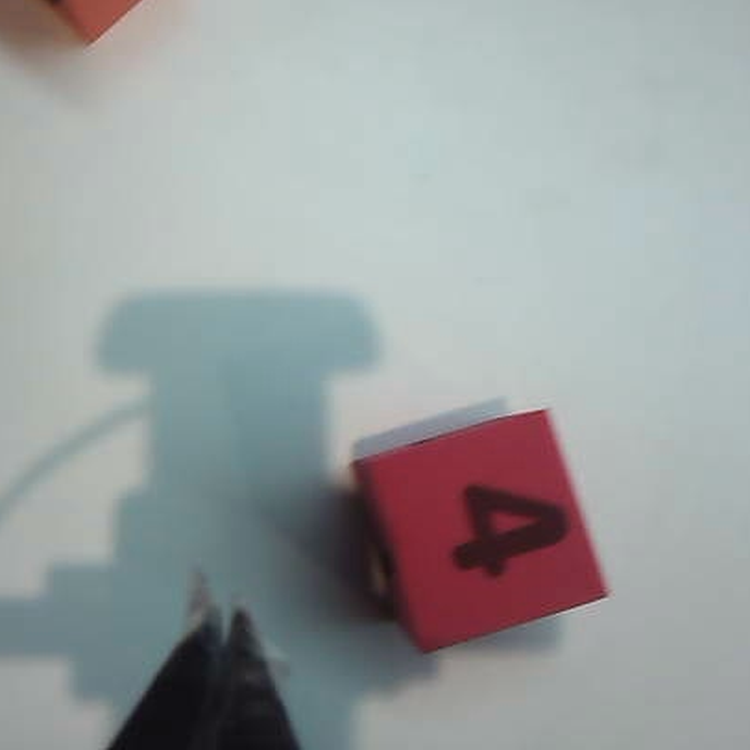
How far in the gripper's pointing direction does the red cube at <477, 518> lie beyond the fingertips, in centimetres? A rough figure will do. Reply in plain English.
Measured along the approach axis, the fingertips are short of the red cube at <477, 518> by 10 centimeters.
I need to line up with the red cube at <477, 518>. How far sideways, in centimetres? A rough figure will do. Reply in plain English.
Measured left/right from the fingertips, the red cube at <477, 518> sits 5 centimeters to the right.
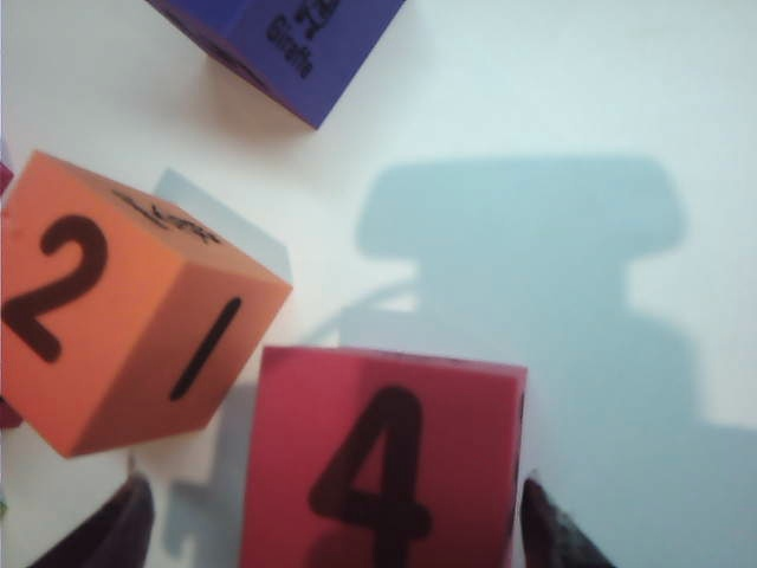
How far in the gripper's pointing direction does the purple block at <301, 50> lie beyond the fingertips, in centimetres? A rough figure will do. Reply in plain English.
Measured along the approach axis, the fingertips are short of the purple block at <301, 50> by 9 centimeters.
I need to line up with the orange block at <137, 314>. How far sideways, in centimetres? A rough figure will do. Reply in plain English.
Measured left/right from the fingertips, the orange block at <137, 314> sits 5 centimeters to the left.
